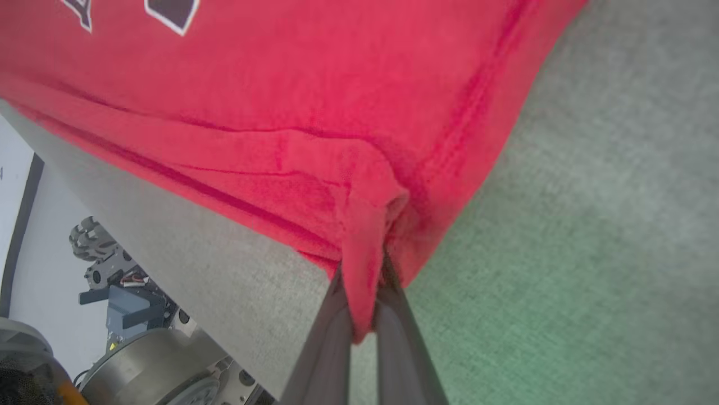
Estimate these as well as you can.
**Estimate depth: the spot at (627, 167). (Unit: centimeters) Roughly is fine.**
Around 9cm.

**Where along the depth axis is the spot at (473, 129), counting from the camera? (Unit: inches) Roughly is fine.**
Looks like 4in.

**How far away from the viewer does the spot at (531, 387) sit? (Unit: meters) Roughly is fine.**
Close to 0.10m.

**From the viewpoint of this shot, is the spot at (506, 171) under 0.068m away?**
no

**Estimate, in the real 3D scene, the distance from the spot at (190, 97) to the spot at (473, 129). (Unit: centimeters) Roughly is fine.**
Roughly 14cm in a straight line.

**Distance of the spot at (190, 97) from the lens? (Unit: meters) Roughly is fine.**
It's 0.15m away.

